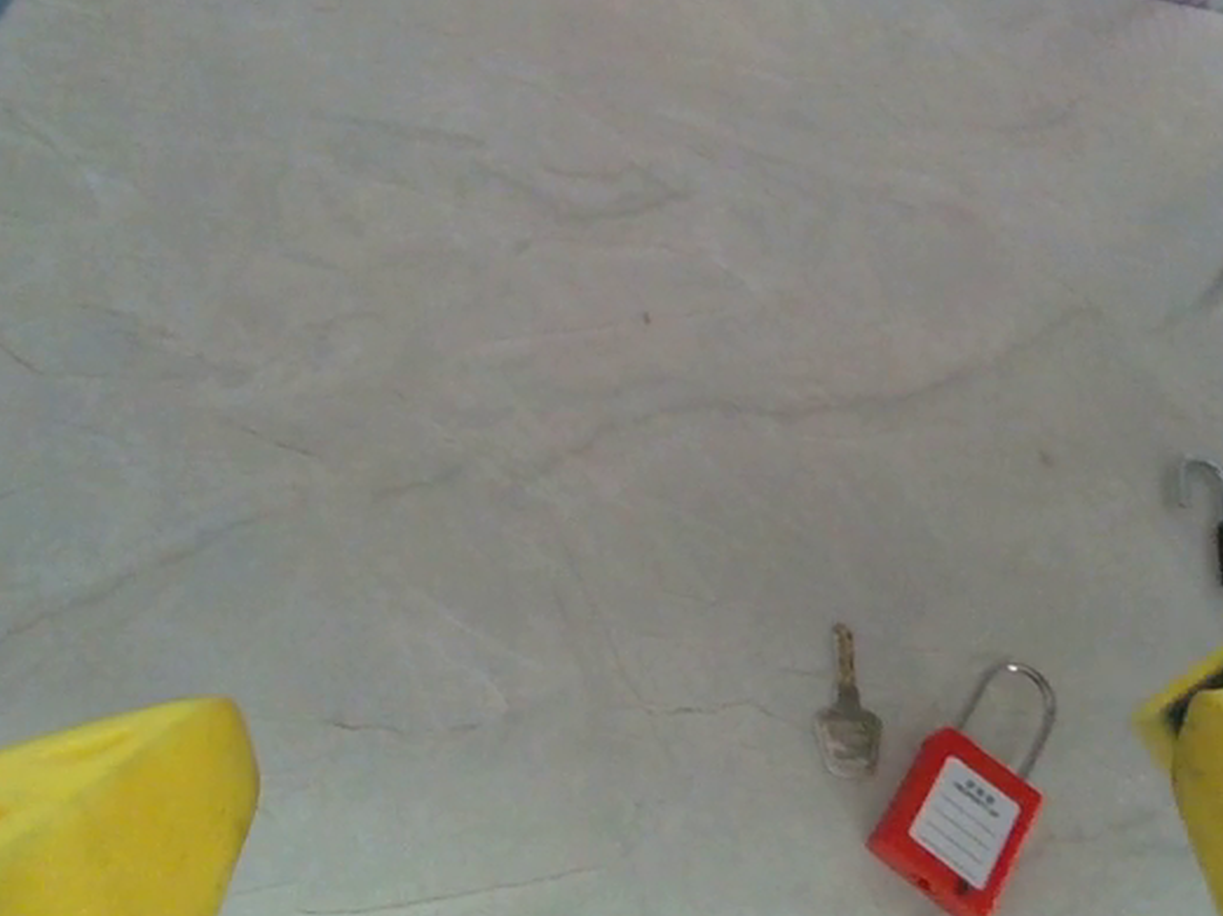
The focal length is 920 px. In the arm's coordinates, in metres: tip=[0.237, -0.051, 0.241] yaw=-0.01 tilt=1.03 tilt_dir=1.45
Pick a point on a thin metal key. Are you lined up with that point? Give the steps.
Thin metal key: pixel (846, 727)
Where the gripper would land if lowered straight down: (573, 903)
Offset right in the image ≈ 0.090 m
Offset up in the image ≈ 0.055 m
Image right, in the arm's axes = (cos(yaw), sin(yaw)) = (cos(-0.01), sin(-0.01)) = (1.000, -0.010)
Image up, in the arm's axes = (-sin(yaw), cos(yaw)) = (0.010, 1.000)
Move = offset right × image right + offset up × image up = 0.090 × (1.000, -0.010) + 0.055 × (0.010, 1.000) = (0.091, 0.054) m
Target = tip + move = (0.237, -0.051) + (0.091, 0.054) = (0.328, 0.003) m
Length of the move = √(0.091² + 0.054²) = 0.106 m
Lined up (within 0.02 m)? 0.106 ≥ 0.02, so no
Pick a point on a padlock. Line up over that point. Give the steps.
Padlock: pixel (950, 832)
Where the gripper would land if lowered straight down: (573, 903)
Offset right in the image ≈ 0.116 m
Offset up in the image ≈ 0.019 m
Image right, in the arm's axes = (cos(yaw), sin(yaw)) = (cos(-0.01), sin(-0.01)) = (1.000, -0.010)
Image up, in the arm's axes = (-sin(yaw), cos(yaw)) = (0.010, 1.000)
Move = offset right × image right + offset up × image up = 0.116 × (1.000, -0.010) + 0.019 × (0.010, 1.000) = (0.116, 0.018) m
Target = tip + move = (0.237, -0.051) + (0.116, 0.018) = (0.353, -0.033) m
Length of the move = √(0.116² + 0.018²) = 0.117 m
Lined up to begin with (within 0.02 m)? 0.117 ≥ 0.02, so no
